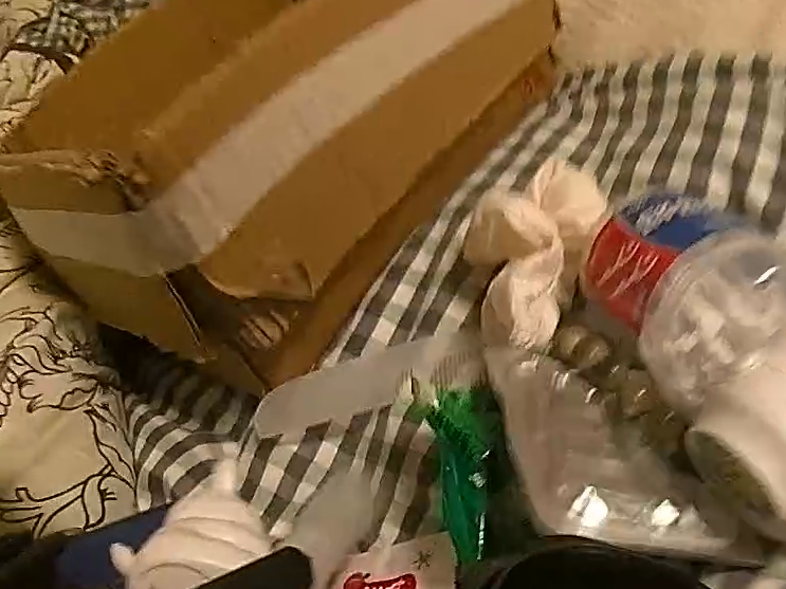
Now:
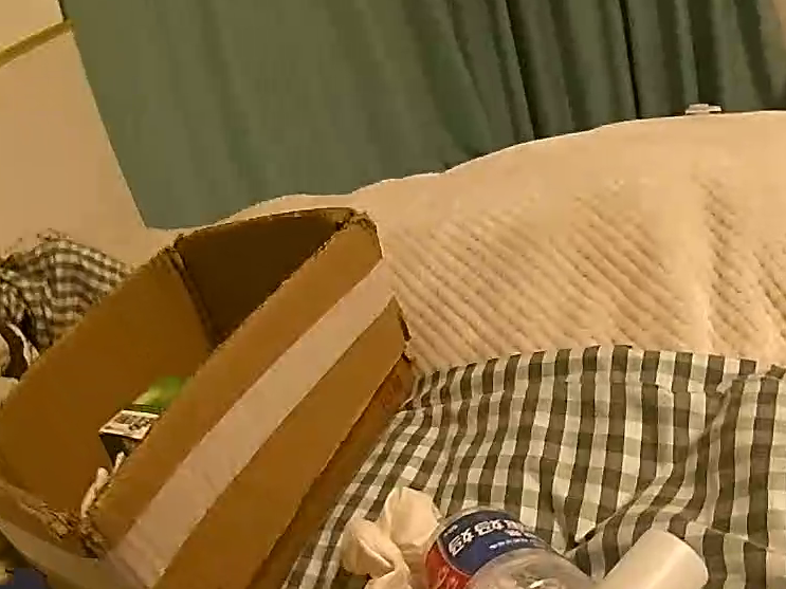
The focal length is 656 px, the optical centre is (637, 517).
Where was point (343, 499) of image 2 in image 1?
[464, 188]
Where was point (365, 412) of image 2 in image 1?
[496, 101]
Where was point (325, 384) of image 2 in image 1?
[463, 50]
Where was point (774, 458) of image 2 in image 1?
out of view
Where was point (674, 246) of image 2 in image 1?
out of view
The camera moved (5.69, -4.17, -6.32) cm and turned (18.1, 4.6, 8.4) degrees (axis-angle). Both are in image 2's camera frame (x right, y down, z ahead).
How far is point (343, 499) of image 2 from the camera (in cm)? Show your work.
In image 1: (464, 188)
Lens distortion: too large to triangulate
Depth ≈ 38.4 cm
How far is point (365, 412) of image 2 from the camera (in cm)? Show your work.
In image 1: (496, 101)
Lens distortion: too large to triangulate
Depth ≈ 40.7 cm
